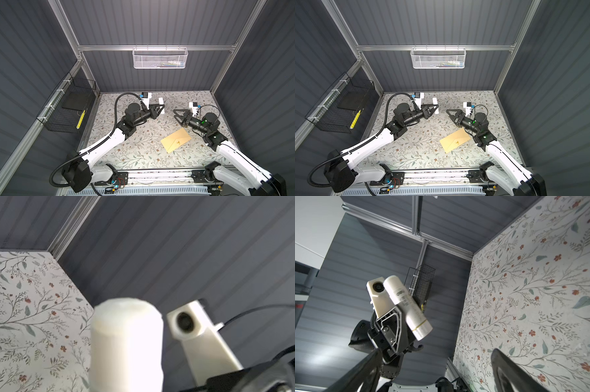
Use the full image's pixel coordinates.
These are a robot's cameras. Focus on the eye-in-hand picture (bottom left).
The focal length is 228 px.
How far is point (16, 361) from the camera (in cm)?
45.6
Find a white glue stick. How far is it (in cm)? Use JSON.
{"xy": [127, 358], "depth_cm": 6.7}
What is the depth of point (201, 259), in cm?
63.7
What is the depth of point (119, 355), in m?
0.067
